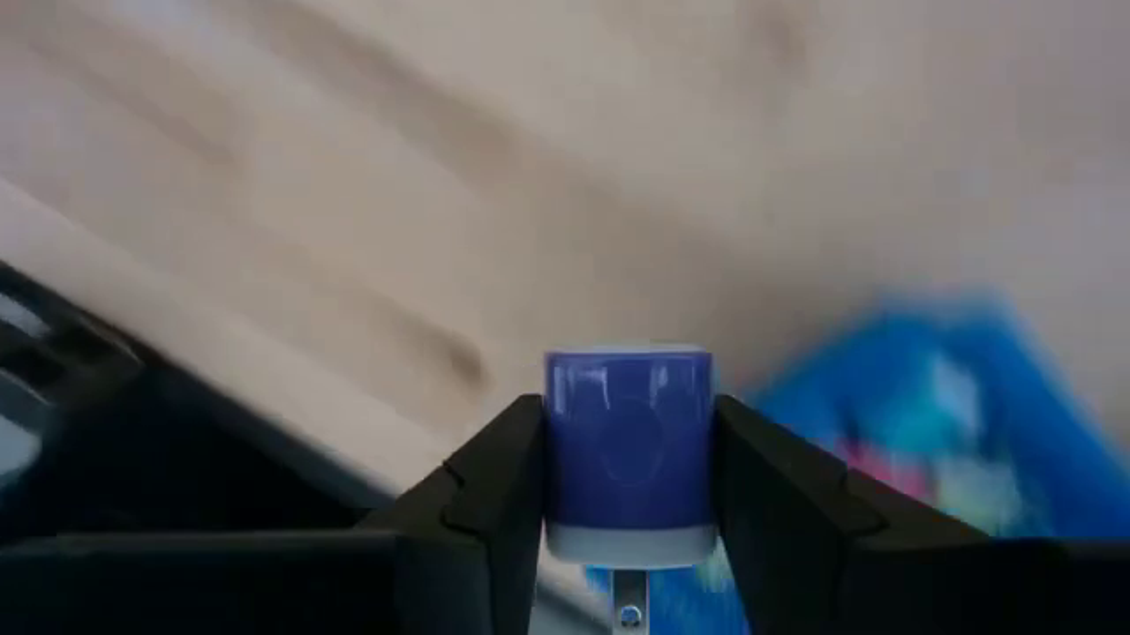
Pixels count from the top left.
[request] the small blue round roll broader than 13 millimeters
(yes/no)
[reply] Yes
